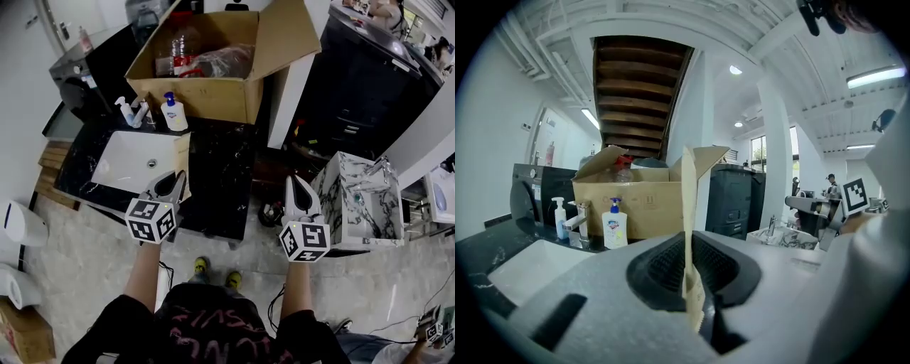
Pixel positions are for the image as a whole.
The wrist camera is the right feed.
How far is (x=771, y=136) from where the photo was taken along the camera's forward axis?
97.6cm

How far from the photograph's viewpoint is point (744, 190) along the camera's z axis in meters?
1.03

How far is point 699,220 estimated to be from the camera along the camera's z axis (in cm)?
76.9

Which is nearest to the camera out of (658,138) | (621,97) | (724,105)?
(621,97)

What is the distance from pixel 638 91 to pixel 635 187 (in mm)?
1631

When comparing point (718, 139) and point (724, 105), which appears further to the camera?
point (718, 139)

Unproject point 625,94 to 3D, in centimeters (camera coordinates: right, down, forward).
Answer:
(-90.5, -131.6, 125.1)

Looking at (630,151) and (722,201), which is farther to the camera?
(630,151)

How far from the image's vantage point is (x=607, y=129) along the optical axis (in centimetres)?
160.8

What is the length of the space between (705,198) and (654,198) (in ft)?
1.49

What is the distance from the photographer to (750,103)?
11.701ft

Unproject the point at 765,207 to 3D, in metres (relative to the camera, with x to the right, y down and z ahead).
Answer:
(0.905, 0.293, 1.011)

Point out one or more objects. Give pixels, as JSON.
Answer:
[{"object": "packet", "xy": [688, 214]}]

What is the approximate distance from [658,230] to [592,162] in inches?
16.34

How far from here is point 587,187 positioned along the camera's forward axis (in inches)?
13.63

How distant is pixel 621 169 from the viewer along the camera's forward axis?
71.8cm

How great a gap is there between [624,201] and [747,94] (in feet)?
16.77

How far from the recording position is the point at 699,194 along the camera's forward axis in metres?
0.76
